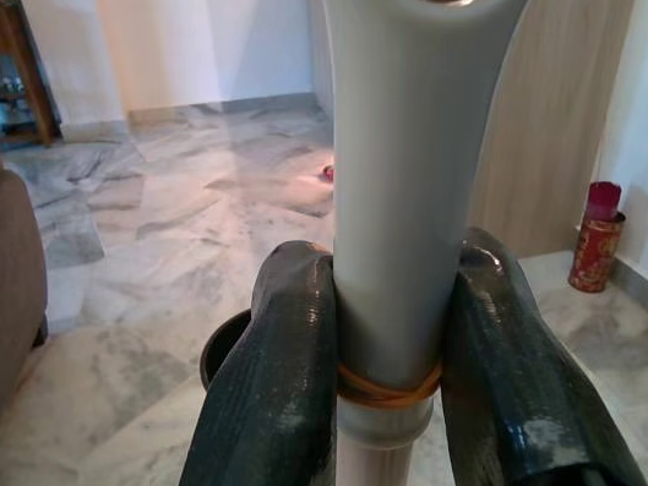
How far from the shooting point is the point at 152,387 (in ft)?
3.850

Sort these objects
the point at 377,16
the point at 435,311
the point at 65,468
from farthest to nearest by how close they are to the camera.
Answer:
the point at 65,468, the point at 435,311, the point at 377,16

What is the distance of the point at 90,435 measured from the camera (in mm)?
1075

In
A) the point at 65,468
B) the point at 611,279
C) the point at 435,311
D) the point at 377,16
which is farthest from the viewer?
the point at 611,279

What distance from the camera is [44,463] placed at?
40.40 inches

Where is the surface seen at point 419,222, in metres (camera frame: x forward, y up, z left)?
(0.069, 0.003, -0.014)

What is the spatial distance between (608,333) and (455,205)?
4.450ft

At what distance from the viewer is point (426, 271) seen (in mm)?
74

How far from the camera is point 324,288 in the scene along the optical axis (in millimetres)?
78

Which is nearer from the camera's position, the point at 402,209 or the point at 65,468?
the point at 402,209

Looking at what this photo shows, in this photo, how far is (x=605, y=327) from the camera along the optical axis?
1.230 m

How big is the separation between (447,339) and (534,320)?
0.015 metres

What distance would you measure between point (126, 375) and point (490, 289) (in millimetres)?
1276

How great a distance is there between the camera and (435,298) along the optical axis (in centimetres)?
7.7

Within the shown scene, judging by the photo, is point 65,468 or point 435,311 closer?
point 435,311

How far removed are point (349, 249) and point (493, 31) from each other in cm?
3.5

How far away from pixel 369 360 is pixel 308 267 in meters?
0.019

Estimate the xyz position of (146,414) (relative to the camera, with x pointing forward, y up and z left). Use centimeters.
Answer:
(111.1, -37.2, 38.3)

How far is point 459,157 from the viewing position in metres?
0.066

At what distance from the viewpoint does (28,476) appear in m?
1.005

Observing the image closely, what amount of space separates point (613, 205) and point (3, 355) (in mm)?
1415

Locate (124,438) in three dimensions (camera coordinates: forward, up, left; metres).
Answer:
(1.064, -0.407, 0.412)
